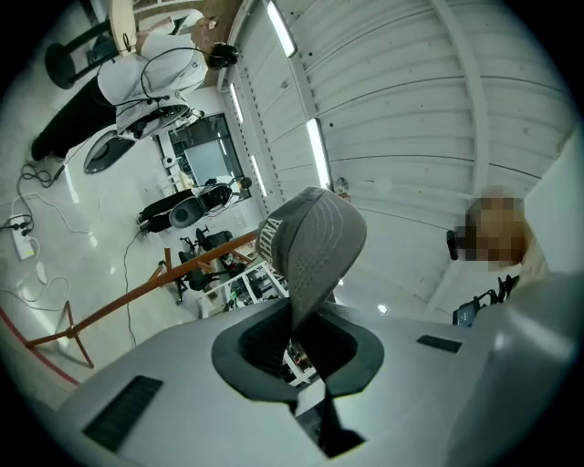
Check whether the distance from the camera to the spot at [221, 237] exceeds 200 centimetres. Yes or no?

Yes.

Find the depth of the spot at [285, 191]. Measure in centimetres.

Roughly 368.6 centimetres.

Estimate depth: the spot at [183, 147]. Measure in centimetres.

Roughly 375.9 centimetres.

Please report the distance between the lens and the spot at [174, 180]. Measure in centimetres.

Roughly 319.1 centimetres.

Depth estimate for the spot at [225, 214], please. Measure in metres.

Roughly 4.744 metres.

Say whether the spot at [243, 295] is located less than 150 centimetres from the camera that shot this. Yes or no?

No.

